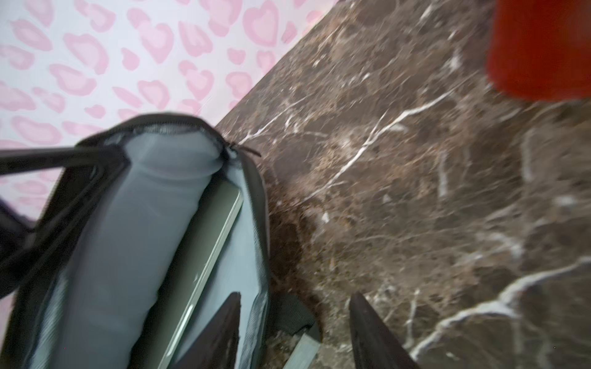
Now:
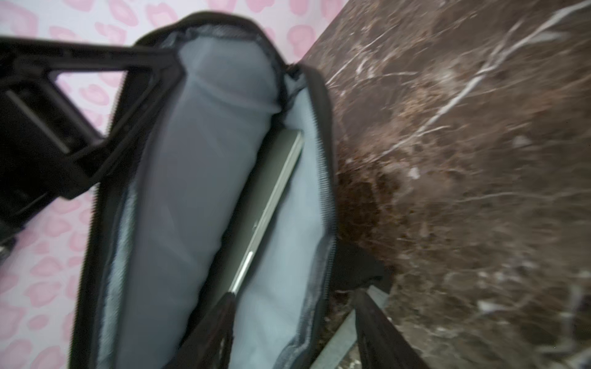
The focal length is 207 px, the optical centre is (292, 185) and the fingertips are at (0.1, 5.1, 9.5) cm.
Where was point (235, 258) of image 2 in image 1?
[173, 314]
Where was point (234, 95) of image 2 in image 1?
[177, 172]
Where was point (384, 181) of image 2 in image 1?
[305, 223]
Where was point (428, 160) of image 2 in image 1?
[334, 208]
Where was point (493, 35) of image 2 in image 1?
[372, 119]
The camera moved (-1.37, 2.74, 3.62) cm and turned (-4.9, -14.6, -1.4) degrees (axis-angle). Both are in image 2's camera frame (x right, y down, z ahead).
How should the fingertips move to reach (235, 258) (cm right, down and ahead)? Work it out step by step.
Match in image 1: (173, 314)
Lens distortion: small, but non-square pixels can throw off triangulation
Estimated depth: about 18.8 cm
Right of the camera: about -5.2 cm
Down from the camera: about 6.2 cm
Offset = (right, down, depth) - fingertips = (-5.2, 6.2, 18.8) - (0.1, 5.1, 9.5) = (-5.3, 1.1, 9.3) cm
Between the fingers? no
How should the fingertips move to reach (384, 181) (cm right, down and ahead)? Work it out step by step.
Match in image 1: (305, 223)
Lens distortion: small, but non-square pixels can throw off triangulation
Estimated depth: about 20.8 cm
Right of the camera = (x - centre x) * depth / focal length = (384 - 292) * 20.8 / 207 = 9.2 cm
Down from the camera = (y - centre y) * depth / focal length = (181 - 185) * 20.8 / 207 = -0.4 cm
Offset = (right, down, depth) - fingertips = (9.2, -0.4, 20.8) - (0.1, 5.1, 9.5) = (9.1, -5.5, 11.3) cm
Between the fingers? no
